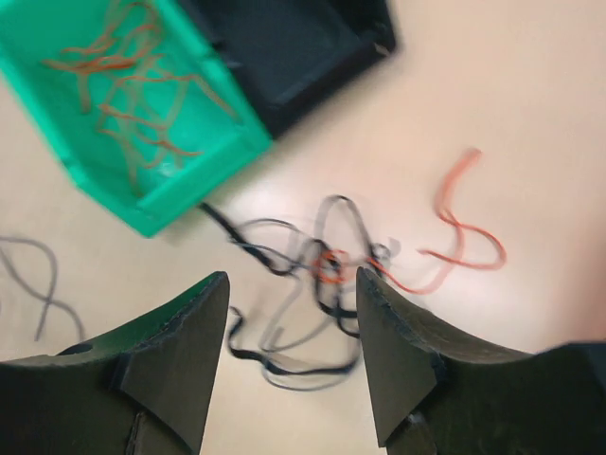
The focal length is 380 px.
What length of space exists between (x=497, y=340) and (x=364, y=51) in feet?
0.801

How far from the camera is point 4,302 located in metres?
0.311

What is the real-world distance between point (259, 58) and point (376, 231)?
6.79 inches

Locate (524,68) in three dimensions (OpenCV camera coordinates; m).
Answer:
(0.180, -0.133, 0.304)

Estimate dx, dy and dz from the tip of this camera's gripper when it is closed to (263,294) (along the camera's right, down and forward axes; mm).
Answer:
(-28, 32, 154)

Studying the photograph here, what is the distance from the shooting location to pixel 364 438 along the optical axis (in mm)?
292

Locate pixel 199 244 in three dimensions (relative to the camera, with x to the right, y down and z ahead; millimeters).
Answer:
(-87, 11, 307)

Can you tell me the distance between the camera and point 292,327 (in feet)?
0.985

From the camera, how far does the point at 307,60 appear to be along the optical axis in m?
0.308

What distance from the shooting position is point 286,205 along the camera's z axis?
12.07 inches

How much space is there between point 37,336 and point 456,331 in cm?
34.7

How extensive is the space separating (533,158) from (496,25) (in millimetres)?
116

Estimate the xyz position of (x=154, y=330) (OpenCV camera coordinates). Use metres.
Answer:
(-0.035, 0.023, 0.087)

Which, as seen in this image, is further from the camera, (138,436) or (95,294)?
(95,294)

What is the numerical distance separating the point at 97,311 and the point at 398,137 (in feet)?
0.940

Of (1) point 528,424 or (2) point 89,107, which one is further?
(2) point 89,107

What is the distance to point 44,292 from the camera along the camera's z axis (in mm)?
310

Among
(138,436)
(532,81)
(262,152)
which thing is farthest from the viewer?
(532,81)

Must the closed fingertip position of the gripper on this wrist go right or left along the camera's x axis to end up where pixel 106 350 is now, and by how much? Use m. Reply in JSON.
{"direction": "left", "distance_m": 0.034}

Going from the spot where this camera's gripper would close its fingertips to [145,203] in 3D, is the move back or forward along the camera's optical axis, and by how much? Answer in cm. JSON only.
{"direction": "forward", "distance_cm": 10.3}

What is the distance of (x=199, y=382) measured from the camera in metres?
0.107

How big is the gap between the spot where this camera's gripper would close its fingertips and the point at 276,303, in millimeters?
159

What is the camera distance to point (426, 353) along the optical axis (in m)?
0.068

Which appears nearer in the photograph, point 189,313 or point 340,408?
point 189,313

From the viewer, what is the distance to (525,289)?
0.964 feet

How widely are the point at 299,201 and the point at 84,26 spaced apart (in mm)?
208

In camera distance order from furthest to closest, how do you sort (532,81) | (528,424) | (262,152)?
1. (532,81)
2. (262,152)
3. (528,424)
